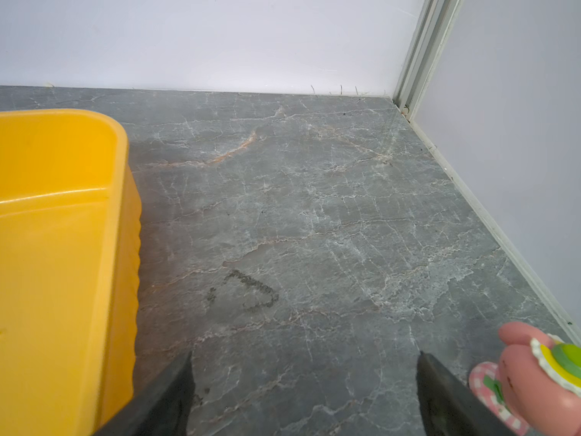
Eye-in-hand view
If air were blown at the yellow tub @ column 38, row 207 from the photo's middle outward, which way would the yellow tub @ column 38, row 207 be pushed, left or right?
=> left
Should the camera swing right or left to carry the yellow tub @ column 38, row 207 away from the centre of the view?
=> right
